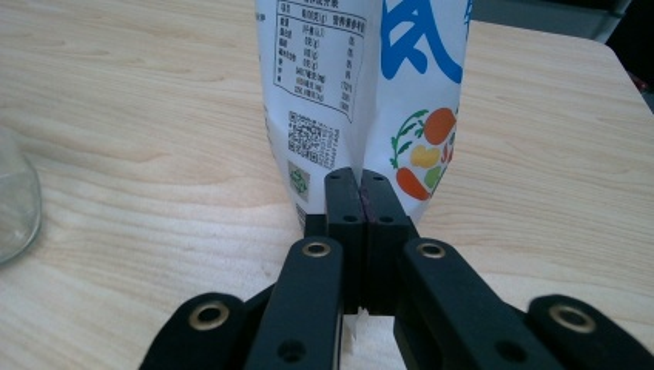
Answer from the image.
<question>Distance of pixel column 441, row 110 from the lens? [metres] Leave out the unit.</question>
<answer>0.106</answer>
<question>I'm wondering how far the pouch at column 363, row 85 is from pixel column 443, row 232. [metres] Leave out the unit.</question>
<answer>0.106</answer>
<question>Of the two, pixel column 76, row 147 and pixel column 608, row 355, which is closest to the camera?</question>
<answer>pixel column 608, row 355</answer>
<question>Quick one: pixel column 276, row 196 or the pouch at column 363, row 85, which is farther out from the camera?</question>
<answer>pixel column 276, row 196</answer>
